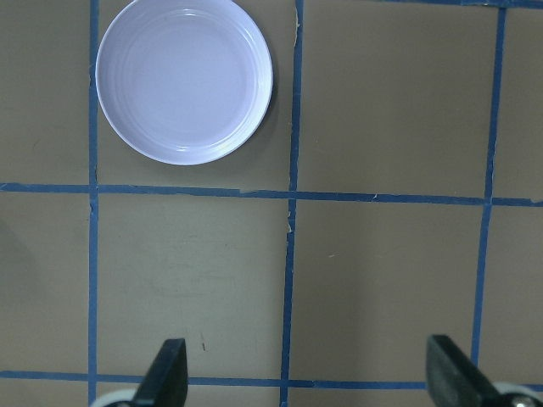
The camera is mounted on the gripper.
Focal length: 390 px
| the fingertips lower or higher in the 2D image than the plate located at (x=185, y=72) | lower |
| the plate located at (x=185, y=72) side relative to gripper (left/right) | left |
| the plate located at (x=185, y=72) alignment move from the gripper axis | left by 12.0 cm, up by 17.9 cm |
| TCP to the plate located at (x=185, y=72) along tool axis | 33.0 cm |
